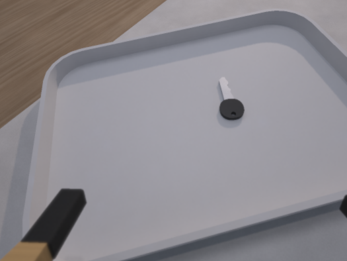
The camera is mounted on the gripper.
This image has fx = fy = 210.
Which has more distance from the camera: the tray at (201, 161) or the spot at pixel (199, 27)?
Between the spot at pixel (199, 27) and the tray at (201, 161), the object deeper in the scene is the spot at pixel (199, 27).

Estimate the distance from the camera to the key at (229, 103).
The range from the camera to the key at (229, 103) is 17.6 centimetres.

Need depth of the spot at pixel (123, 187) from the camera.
The estimated depth of the spot at pixel (123, 187) from the camera is 15.0 centimetres.

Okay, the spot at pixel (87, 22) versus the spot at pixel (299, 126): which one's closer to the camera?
Checking the spot at pixel (87, 22) against the spot at pixel (299, 126), the one with less depth is the spot at pixel (299, 126).

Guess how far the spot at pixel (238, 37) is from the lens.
The distance between the lens and the spot at pixel (238, 37) is 22.3 centimetres.

